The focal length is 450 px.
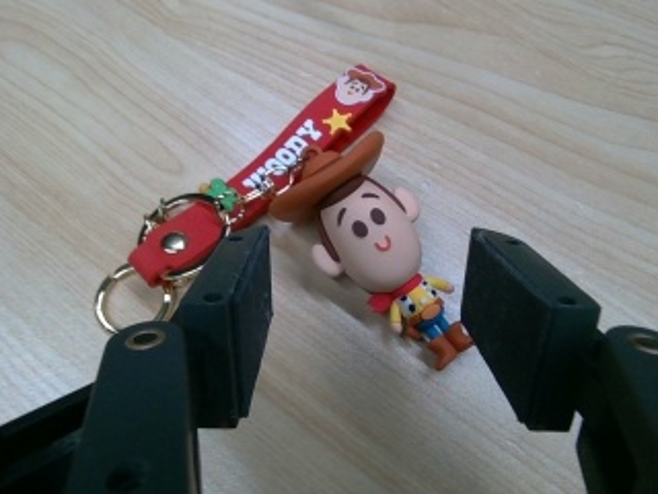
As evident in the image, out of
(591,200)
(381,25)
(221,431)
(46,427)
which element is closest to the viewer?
(46,427)

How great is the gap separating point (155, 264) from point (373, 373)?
71 millimetres

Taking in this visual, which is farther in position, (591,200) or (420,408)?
(591,200)

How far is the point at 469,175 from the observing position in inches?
6.35

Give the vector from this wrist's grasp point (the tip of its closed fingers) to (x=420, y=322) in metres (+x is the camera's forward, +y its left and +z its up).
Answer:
(0.016, -0.017, -0.015)

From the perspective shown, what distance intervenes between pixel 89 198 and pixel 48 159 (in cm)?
2.4

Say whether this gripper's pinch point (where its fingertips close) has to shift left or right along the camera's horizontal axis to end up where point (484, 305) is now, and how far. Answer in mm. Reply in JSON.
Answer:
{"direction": "right", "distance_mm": 23}

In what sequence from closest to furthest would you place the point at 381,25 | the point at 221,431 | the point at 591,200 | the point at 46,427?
the point at 46,427 < the point at 221,431 < the point at 591,200 < the point at 381,25

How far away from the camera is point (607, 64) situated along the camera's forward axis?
0.19m

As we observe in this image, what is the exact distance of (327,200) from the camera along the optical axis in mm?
127

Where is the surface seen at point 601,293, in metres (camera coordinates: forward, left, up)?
(0.144, -0.089, -0.015)

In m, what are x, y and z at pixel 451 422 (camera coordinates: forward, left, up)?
(0.126, -0.035, -0.050)

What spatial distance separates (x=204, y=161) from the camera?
160 mm

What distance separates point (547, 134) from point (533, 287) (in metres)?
0.12

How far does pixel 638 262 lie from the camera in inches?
5.87

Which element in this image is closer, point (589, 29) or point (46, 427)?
point (46, 427)

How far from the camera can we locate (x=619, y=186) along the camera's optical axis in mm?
162

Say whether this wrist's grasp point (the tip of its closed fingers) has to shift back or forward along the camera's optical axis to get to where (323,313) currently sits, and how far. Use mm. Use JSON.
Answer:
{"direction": "forward", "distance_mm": 26}

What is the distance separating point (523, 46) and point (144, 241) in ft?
0.56

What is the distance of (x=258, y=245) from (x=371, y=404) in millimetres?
62

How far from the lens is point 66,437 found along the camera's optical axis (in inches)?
2.52

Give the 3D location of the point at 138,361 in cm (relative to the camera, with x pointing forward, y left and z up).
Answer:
(6.3, 2.7, -1.6)

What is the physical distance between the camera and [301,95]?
0.571 ft

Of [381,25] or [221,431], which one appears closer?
[221,431]

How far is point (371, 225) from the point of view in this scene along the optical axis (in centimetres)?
12.5

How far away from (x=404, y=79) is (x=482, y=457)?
13.9 centimetres

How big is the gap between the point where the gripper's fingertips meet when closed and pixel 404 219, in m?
0.03
